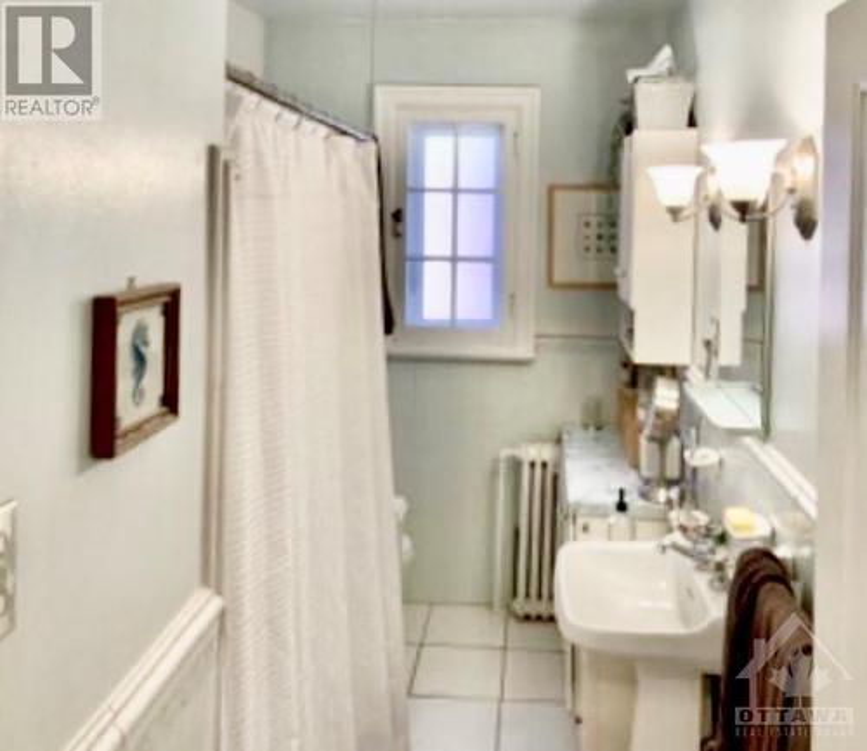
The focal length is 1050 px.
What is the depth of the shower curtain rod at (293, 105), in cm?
230.5
